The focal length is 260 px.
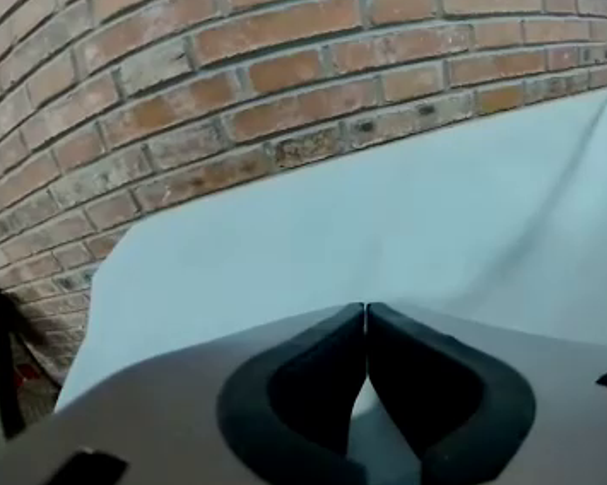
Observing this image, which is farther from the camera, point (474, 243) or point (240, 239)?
point (240, 239)

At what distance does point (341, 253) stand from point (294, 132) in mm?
258

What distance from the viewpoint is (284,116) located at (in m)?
0.342

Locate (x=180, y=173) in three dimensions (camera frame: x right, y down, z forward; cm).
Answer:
(-19.5, -10.0, 38.8)

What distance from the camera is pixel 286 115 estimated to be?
340 mm

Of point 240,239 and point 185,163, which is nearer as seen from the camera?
point 240,239

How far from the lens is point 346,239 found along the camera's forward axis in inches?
6.75

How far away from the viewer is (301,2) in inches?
9.56

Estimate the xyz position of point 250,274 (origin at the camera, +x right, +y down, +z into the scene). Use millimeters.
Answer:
(-35, 21, 177)

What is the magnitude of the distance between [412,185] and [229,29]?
0.305 metres

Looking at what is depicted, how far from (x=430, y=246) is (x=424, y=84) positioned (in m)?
0.315

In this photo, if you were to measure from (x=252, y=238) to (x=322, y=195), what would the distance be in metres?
0.068

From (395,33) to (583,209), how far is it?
32.6 centimetres

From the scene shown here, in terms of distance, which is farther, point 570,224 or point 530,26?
point 530,26

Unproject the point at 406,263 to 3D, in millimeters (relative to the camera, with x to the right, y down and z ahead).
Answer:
(57, 14, 141)

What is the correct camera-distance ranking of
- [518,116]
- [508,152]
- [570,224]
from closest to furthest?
[570,224] < [508,152] < [518,116]

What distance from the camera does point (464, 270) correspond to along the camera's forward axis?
123 mm

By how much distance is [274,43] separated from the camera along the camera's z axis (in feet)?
0.909

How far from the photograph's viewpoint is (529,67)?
0.920 ft

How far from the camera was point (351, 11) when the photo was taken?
0.816ft

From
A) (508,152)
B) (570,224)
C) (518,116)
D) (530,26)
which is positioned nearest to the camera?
(570,224)

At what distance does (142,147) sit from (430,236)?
41.0 centimetres

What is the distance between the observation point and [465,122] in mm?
351
